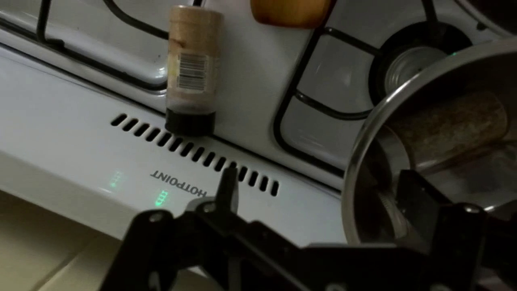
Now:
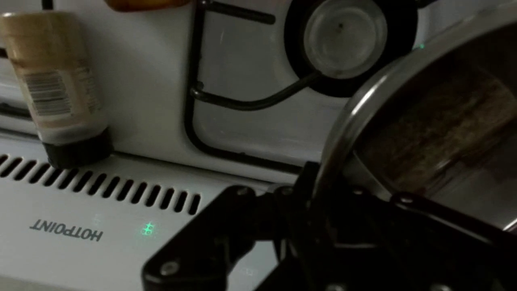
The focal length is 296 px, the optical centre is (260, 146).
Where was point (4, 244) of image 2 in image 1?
[129, 183]
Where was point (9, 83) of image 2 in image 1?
[136, 59]
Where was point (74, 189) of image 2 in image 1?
[181, 153]
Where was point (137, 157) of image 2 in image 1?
[226, 141]
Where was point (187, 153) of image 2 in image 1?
[270, 147]
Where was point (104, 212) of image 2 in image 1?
[206, 177]
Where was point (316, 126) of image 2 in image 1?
hidden
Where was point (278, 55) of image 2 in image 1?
[363, 83]
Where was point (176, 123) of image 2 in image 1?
[269, 120]
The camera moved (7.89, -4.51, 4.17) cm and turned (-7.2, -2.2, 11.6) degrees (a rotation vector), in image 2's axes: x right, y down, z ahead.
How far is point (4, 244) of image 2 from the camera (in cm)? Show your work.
In image 1: (129, 183)
Lens distortion: small
Corrected for the turn = (129, 183) rotated by (7.2, 2.2, -11.6) degrees = (150, 169)
Disparity in x = 150 - 4 = 146 px
Pixels from centre = 150 - 260 = -110 px
Depth = (focal length * move right - pixels from centre * move ahead) / disparity = (296 * 7.89 - (-110) * 4.17) / 146 = (2335.44 - (-458.7)) / 146 = 2794.14 / 146 = 19.1 cm
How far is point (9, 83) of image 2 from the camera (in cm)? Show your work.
In image 1: (136, 59)
Lens distortion: small
Corrected for the turn = (136, 59) rotated by (7.2, 2.2, -11.6) degrees = (125, 46)
Disparity in x = 125 - 9 = 116 px
Pixels from centre = 125 - 260 = -135 px
Depth = (focal length * move right - pixels from centre * move ahead) / disparity = (296 * 7.89 - (-135) * 4.17) / 116 = (2335.44 - (-562.95)) / 116 = 2898.39 / 116 = 25.0 cm
